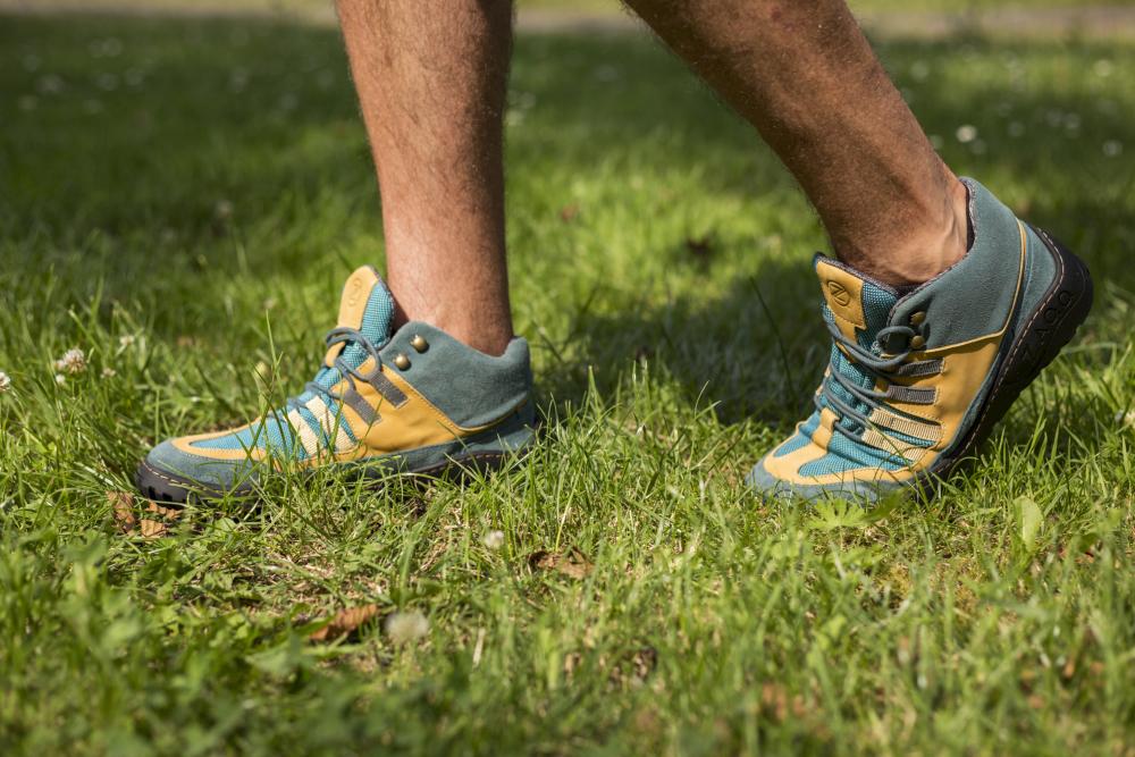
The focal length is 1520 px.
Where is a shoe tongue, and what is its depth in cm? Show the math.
Position in the image: (363, 313)
Endpoints: (350, 362), (373, 268)
Size in pixels = √((373 - 350)² + (362 - 268)²) = 97 px
True size ≈ 7.0 cm
Distance from the camera = focal length · true size / size in pixels = 1520 · 7.0 / 97 = 109.7 cm
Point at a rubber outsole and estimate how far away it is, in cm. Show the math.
Position in the image: (246, 489)
Endpoints: (141, 489), (512, 455)
Size in pixels = √((512 - 141)² + (489 - 455)²) = 373 px
True size ≈ 26.6 cm
Distance from the camera = focal length · true size / size in pixels = 1520 · 26.6 / 373 = 108.4 cm
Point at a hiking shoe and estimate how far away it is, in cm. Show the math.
Position in the image: (366, 409)
Endpoints: (137, 473), (529, 364)
Size in pixels = √((529 - 137)² + (473 - 364)²) = 407 px
True size ≈ 29.4 cm
Distance from the camera = focal length · true size / size in pixels = 1520 · 29.4 / 407 = 109.8 cm
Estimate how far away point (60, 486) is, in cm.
108.8
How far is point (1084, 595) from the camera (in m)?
0.940
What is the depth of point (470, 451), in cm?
111.2
